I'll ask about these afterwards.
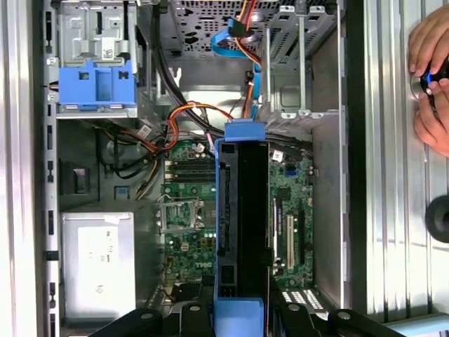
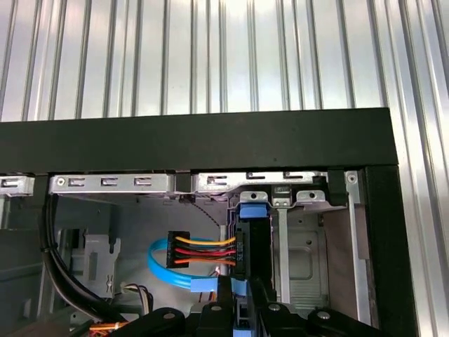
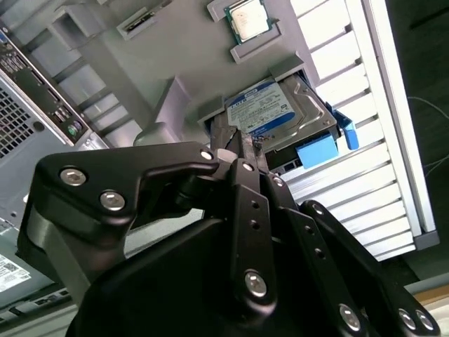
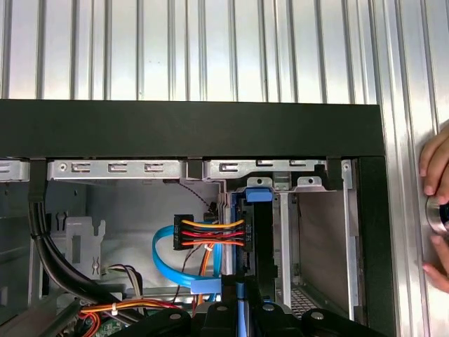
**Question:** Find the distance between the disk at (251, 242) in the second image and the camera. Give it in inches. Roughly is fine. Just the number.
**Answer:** 7

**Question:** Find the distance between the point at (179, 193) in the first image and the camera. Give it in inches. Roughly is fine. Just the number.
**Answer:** 18

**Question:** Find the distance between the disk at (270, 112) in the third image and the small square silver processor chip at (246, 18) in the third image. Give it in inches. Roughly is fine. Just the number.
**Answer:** 4

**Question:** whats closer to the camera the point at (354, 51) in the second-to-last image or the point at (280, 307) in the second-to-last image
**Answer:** point at (280, 307) in the second-to-last image

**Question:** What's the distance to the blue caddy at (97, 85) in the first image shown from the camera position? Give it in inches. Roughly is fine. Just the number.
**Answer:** 12

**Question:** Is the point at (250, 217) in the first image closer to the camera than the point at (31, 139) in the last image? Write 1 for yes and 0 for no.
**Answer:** 1

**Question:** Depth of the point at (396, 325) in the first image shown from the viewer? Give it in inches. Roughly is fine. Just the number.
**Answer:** 18

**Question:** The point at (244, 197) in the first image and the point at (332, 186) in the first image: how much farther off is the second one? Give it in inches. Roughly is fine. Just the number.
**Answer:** 10

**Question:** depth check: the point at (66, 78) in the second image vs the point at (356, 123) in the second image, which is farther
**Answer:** point at (66, 78) in the second image

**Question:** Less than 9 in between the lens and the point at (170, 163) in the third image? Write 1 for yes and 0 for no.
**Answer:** 1

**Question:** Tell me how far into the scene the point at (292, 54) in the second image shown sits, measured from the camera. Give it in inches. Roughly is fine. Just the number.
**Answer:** 14

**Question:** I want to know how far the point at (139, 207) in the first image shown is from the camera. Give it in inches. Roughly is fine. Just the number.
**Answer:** 13

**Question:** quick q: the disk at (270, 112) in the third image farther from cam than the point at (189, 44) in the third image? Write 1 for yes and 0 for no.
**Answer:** 0

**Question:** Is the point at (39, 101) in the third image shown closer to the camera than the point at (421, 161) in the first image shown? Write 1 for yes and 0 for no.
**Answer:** 1

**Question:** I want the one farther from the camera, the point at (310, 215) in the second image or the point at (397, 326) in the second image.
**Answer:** point at (310, 215) in the second image

